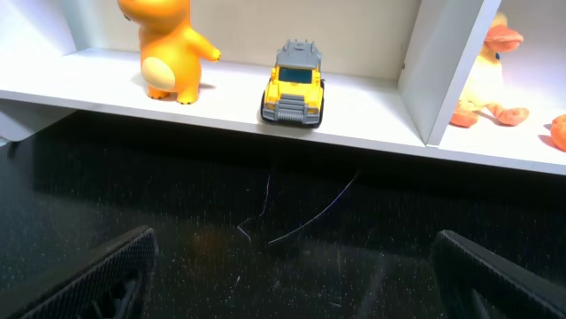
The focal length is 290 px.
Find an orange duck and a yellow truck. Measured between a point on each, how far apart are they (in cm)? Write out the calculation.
Orange duck: pixel (166, 49), depth ≈ 29.8 cm
Yellow truck: pixel (294, 84), depth ≈ 27.6 cm
Gap in the image plane ≈ 13.9 cm
Depth gap = 29.8 - 27.6 = 2.2 cm
Distance = sqrt(gap in the image plane^2 + depth gap^2) = sqrt(13.9^2 + 2.2^2) = 14.1 cm
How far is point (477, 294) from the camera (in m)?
0.075
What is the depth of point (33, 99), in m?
0.343
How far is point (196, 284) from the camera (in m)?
0.250
